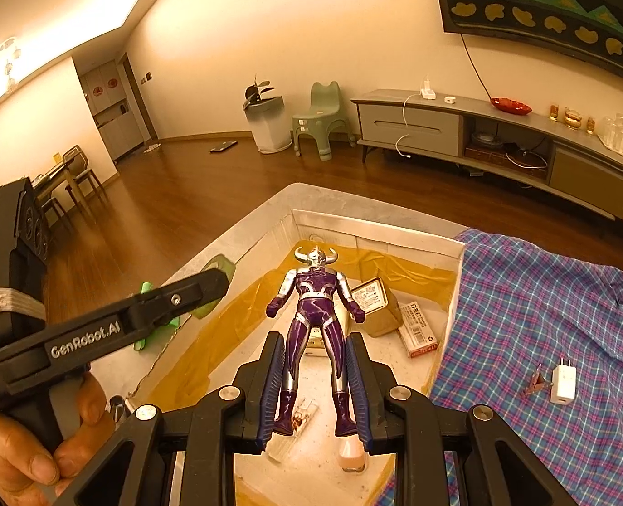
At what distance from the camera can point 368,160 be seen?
176.5 cm

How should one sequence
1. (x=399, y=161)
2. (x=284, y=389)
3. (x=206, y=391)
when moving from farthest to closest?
(x=399, y=161), (x=206, y=391), (x=284, y=389)

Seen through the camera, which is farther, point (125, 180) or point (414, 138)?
point (125, 180)

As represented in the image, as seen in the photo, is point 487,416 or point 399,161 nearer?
point 487,416

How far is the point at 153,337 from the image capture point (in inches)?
15.76

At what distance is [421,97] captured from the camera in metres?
1.289

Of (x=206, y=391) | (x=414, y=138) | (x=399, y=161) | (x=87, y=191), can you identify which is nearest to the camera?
(x=206, y=391)

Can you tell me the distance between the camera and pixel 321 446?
0.789 ft

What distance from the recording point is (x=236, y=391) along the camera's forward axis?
2.98 inches

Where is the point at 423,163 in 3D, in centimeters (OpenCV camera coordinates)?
(70.5, -57.3, 160.4)

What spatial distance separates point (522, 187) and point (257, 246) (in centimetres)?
158.7

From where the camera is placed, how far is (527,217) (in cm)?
106.7

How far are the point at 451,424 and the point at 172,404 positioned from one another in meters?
0.287

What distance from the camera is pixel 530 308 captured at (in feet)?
0.924

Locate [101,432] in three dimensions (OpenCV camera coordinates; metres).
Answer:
(-0.118, 0.098, 0.097)

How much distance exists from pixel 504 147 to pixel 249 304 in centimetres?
149.5

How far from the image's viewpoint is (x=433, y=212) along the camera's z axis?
1.246 m

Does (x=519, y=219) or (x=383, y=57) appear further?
(x=383, y=57)

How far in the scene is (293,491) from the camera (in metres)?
0.206

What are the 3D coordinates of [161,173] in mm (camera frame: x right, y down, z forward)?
(-1688, -911, 2736)

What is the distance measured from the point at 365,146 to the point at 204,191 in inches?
47.91

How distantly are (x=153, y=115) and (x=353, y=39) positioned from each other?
13.214 ft

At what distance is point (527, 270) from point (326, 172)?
61.03 inches
